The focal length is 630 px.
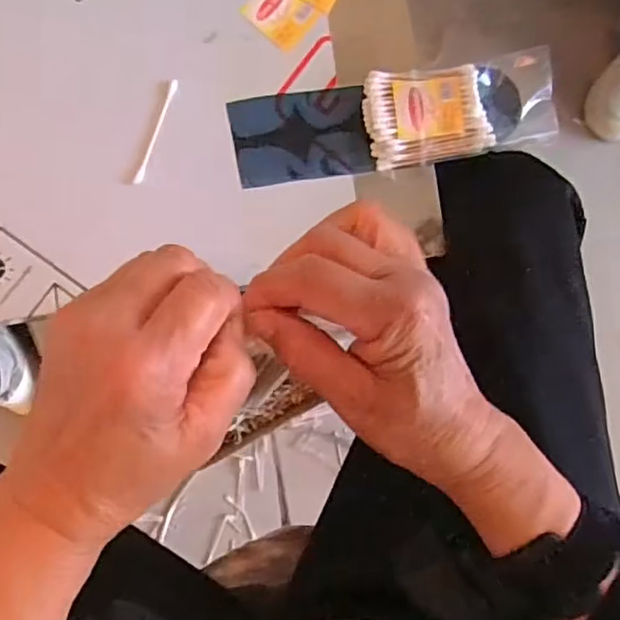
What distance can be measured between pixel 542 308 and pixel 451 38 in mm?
720

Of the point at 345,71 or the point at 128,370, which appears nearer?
the point at 128,370

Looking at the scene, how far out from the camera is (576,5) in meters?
0.90

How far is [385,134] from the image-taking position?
412 mm

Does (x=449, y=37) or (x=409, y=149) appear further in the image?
(x=449, y=37)

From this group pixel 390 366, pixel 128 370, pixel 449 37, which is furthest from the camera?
pixel 449 37

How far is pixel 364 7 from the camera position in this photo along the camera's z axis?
1.417 ft

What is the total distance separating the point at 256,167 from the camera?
1.397 feet

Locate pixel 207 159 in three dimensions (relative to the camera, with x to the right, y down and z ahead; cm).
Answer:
(-6.7, -9.9, 41.3)

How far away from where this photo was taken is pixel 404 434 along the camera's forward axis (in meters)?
0.26

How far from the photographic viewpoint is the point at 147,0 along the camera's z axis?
0.42 metres

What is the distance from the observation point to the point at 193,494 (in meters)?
0.84

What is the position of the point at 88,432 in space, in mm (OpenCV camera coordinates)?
(-78, 43, 221)

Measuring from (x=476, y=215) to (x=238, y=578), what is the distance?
304 millimetres

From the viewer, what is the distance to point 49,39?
0.41 meters

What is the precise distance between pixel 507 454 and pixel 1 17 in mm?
407

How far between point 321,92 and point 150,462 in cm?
29.0

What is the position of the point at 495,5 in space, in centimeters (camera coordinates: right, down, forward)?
(28.3, -46.5, 95.0)

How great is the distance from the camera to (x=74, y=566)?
0.788 ft

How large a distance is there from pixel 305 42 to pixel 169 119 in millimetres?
106

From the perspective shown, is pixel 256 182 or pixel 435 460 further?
pixel 256 182

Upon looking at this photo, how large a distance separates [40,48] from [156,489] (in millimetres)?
318

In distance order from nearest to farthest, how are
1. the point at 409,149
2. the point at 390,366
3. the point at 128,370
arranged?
the point at 128,370, the point at 390,366, the point at 409,149
